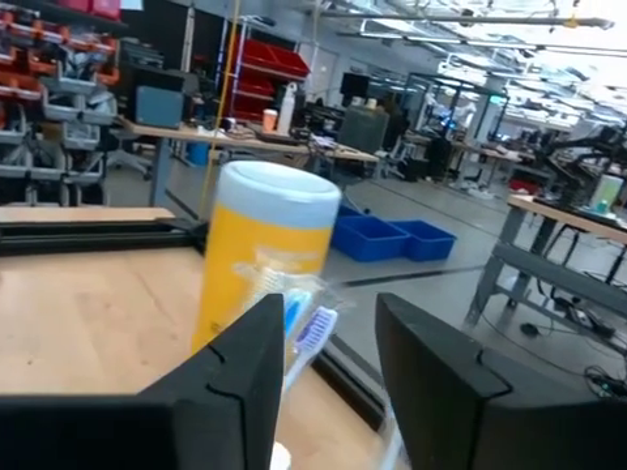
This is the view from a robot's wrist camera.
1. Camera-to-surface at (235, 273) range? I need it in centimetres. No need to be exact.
35 cm
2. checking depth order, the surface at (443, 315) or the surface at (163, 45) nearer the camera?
The surface at (443, 315)
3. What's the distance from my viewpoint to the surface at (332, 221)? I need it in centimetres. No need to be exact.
36 cm
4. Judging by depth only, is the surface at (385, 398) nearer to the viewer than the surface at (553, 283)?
Yes
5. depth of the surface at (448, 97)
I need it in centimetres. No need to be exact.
551 cm
